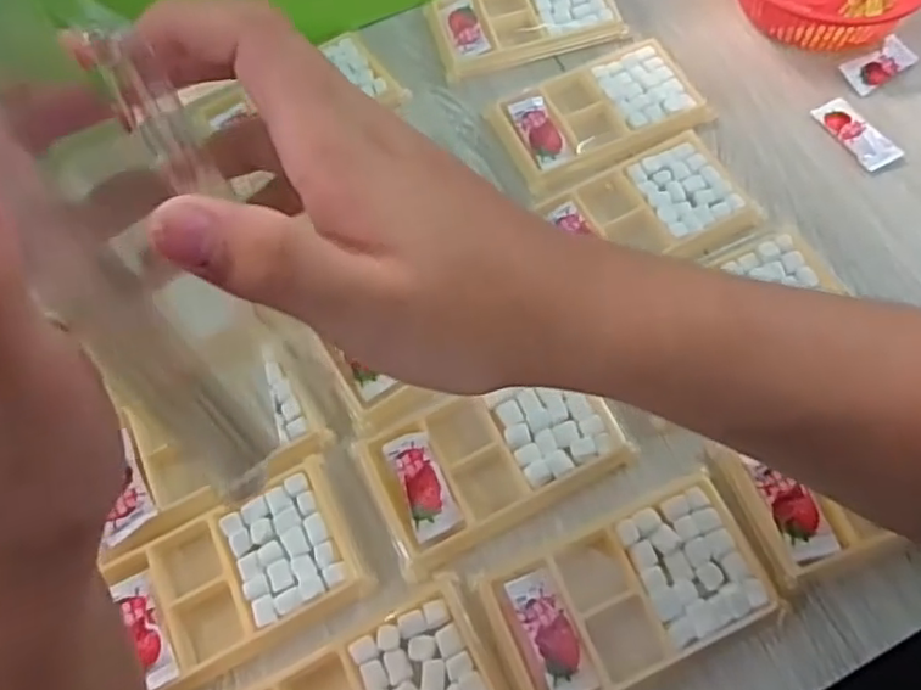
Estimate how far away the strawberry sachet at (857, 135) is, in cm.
49.6
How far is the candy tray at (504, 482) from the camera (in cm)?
41.1
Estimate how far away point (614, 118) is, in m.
0.51
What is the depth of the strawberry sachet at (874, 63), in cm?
52.0
